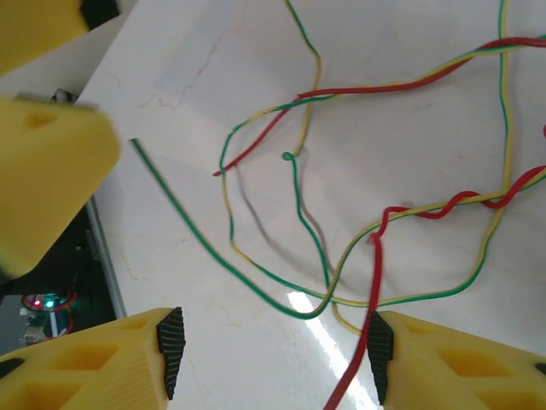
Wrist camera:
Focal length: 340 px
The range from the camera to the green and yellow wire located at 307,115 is 23 centimeters.
